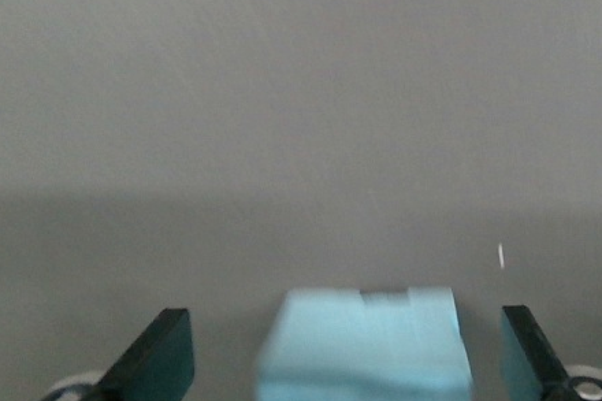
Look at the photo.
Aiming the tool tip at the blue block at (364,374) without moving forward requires 5 millimetres right and 5 millimetres down.
